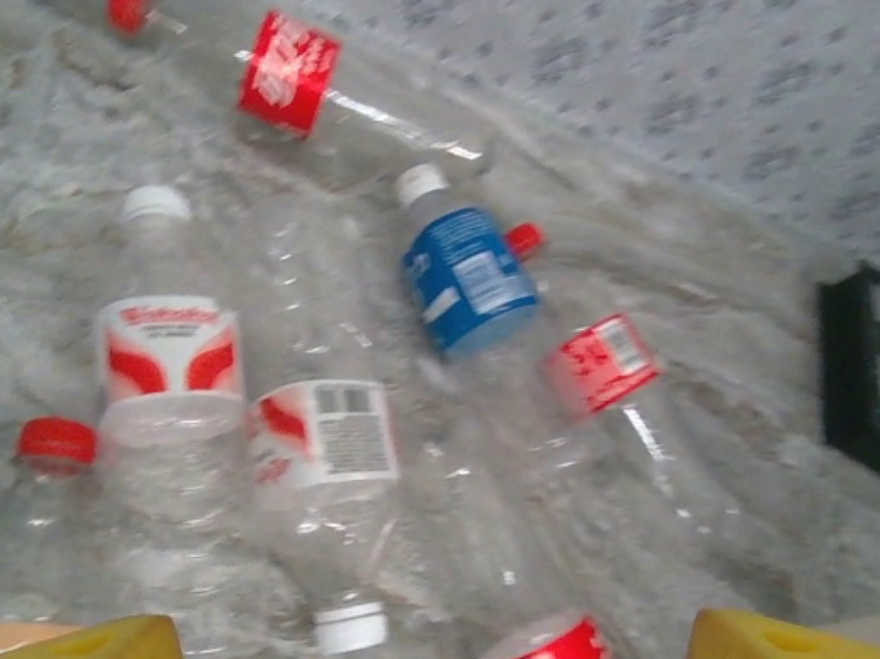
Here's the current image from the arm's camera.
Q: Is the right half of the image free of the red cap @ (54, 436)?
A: Yes
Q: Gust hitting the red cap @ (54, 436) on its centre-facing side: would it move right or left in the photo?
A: Left
